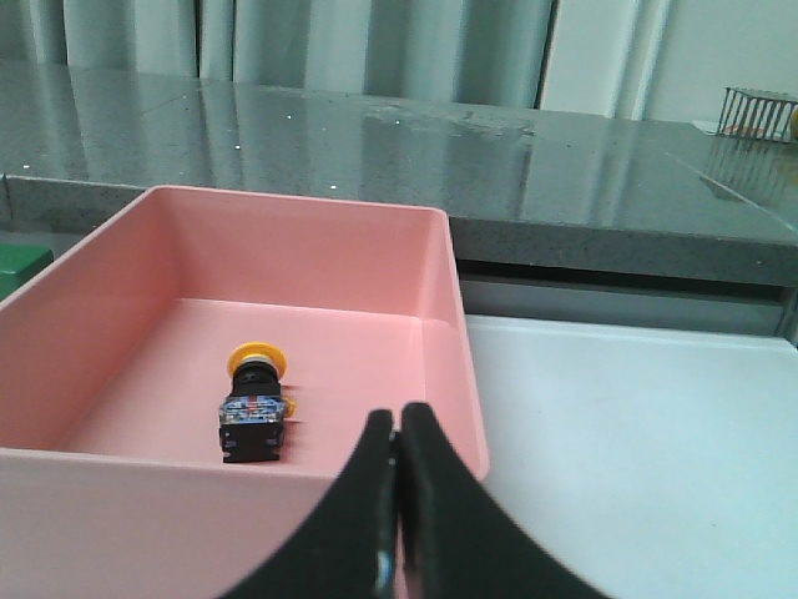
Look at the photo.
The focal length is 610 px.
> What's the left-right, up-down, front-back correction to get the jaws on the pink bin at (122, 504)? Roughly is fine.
10 cm to the left, 8 cm down, 9 cm forward.
